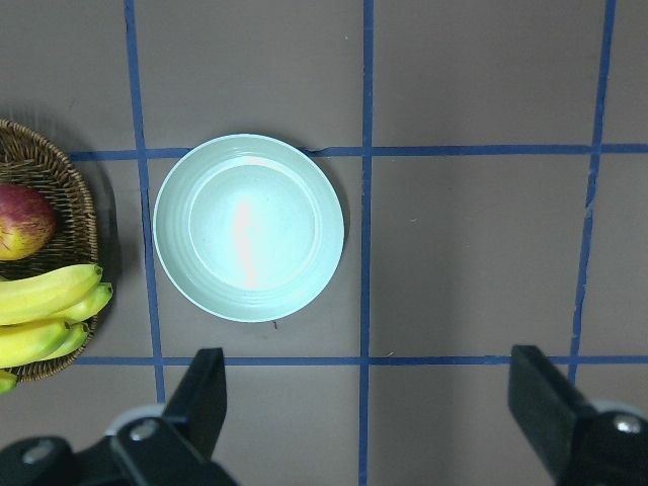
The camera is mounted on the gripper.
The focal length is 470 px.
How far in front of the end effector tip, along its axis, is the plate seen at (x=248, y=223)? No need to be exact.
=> 35 centimeters
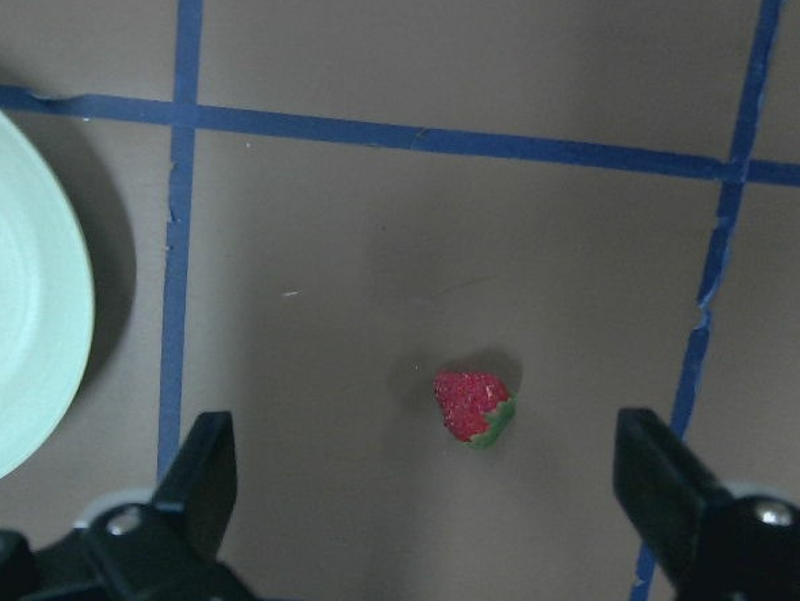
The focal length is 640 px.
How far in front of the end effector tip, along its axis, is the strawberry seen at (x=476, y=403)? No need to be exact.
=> 10 centimeters
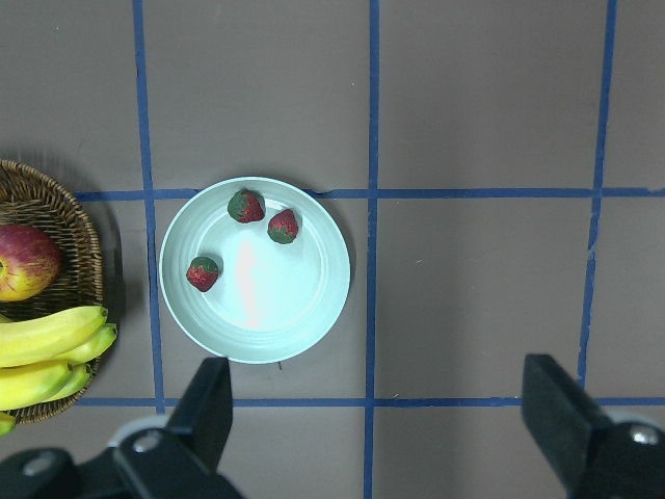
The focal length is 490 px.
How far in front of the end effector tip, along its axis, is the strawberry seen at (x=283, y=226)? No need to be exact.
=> 34 centimeters
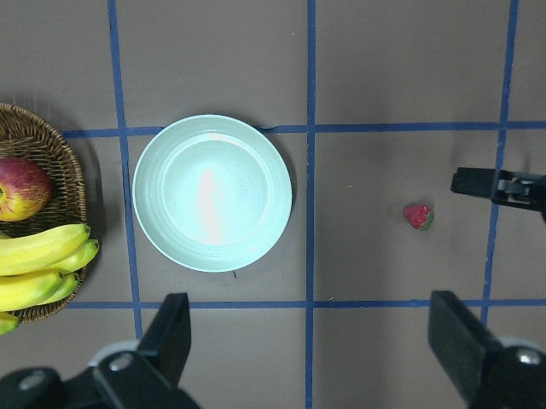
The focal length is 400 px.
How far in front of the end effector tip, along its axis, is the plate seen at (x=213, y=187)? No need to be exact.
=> 35 centimeters
